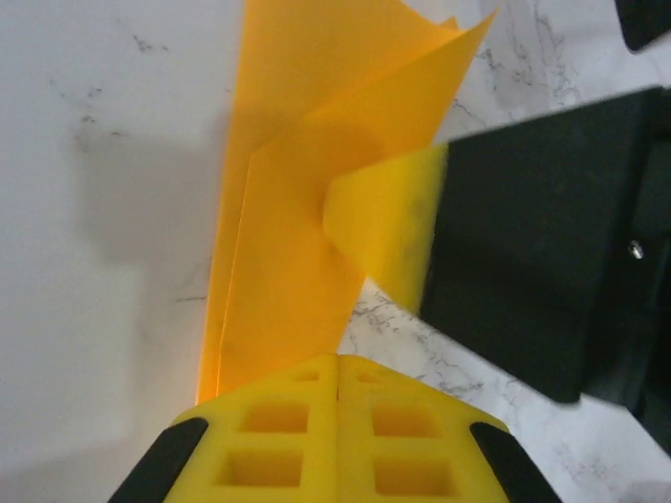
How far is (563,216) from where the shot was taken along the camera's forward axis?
0.225ft

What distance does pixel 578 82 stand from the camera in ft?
0.69

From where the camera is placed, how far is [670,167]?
0.06 meters

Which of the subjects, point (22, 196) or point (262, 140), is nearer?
point (22, 196)

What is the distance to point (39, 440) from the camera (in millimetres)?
74

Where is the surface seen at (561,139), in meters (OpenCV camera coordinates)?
(0.038, -0.019, 0.069)

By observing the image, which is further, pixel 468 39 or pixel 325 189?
pixel 468 39

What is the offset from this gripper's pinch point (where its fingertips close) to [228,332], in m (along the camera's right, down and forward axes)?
(-0.026, -0.010, 0.000)

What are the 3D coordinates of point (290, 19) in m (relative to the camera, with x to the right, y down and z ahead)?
(-0.011, -0.058, 0.102)

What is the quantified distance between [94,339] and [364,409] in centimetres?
5.3

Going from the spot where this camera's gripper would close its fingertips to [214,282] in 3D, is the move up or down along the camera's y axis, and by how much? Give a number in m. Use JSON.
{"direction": "up", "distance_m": 0.022}

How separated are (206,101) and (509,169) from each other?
0.07 meters

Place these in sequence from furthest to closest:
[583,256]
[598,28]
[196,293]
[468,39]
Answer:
[598,28] > [468,39] > [196,293] > [583,256]

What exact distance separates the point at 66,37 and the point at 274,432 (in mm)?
81

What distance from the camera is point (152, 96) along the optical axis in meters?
0.08

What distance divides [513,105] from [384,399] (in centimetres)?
14.8

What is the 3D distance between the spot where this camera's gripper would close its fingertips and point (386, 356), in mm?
38

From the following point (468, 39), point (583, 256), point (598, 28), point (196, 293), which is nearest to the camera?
point (583, 256)

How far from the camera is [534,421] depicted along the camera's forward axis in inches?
7.76

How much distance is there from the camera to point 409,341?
137 millimetres

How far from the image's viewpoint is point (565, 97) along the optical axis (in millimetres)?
202

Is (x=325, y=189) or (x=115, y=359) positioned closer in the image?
(x=115, y=359)

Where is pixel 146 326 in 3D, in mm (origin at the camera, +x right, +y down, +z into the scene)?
(-39, 16, 85)

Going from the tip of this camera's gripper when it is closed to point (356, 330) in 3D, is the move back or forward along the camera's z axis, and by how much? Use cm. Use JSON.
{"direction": "forward", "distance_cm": 2.6}

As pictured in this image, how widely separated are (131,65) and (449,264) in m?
0.07

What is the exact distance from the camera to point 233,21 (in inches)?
3.68
